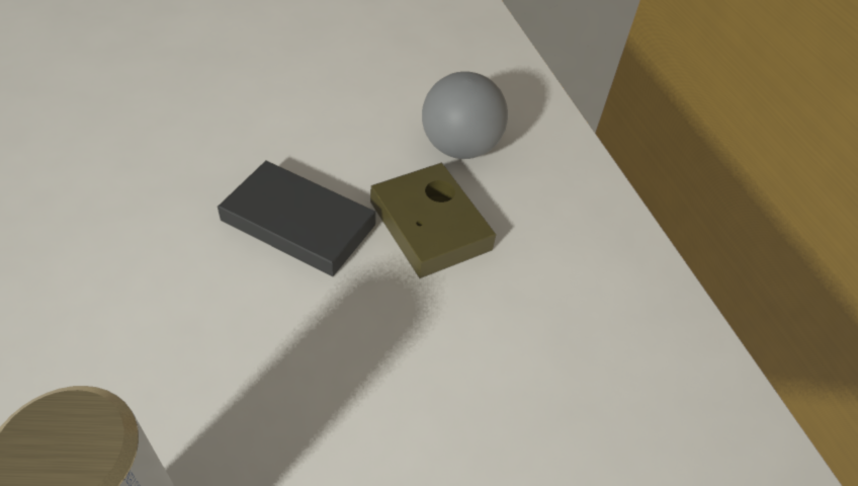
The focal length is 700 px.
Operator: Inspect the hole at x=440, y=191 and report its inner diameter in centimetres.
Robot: approximately 2.2 cm
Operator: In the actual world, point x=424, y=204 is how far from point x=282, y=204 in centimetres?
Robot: approximately 10.0 cm
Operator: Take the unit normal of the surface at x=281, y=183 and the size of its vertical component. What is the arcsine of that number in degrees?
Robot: approximately 90°
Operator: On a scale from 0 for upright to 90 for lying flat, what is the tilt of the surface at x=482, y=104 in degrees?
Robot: approximately 52°
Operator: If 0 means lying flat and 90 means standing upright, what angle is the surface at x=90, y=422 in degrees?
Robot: approximately 0°
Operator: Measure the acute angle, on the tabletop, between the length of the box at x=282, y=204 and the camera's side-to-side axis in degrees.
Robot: approximately 29°
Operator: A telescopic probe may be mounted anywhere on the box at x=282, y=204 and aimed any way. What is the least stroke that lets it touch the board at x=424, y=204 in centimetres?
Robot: approximately 0.6 cm
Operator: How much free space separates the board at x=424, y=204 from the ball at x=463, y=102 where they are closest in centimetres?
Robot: approximately 1.0 cm
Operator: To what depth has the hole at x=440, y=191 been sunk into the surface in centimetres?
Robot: approximately 1.6 cm
